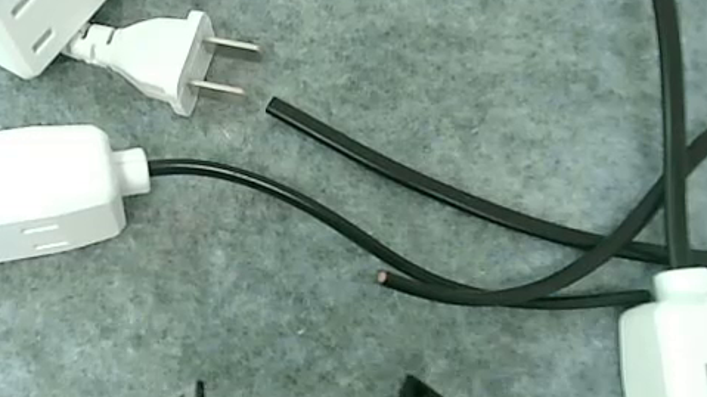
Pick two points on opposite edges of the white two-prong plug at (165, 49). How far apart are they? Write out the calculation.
Real span ≈ 2.1 cm
Edge pixels: (143, 93), (182, 19)
Apparent span = √((182 - 143)² + (93 - 19)²) = 84 px
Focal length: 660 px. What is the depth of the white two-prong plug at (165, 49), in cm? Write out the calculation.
Depth = focal length · real span / apparent span = 660 · 2.1 / 84 = 16.5 cm
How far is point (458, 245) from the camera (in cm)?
17.3
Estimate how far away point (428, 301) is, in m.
0.168
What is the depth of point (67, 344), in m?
0.162
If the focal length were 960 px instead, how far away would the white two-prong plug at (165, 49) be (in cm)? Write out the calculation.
Depth = focal length · real span / apparent span = 960 · 2.1 / 84 = 24.0 cm
